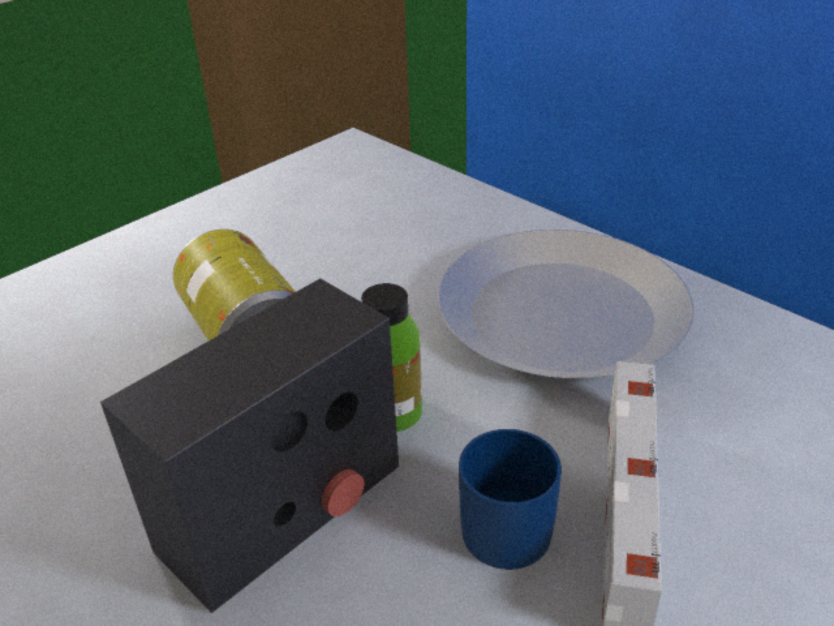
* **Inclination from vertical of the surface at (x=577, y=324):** 90 deg
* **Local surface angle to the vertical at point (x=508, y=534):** 1 deg
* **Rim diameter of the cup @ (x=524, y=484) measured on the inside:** 5 cm
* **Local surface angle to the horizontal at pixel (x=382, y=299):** 0 deg
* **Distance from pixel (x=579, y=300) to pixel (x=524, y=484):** 22 cm
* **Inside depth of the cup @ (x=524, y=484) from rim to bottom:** 5 cm
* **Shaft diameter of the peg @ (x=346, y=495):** 3 cm
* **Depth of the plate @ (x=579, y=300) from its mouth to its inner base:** 2 cm
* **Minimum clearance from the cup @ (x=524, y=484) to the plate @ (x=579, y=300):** 9 cm
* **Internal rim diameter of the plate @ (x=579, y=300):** 20 cm
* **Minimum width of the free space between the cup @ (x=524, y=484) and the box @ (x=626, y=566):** 3 cm
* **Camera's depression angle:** 37 deg
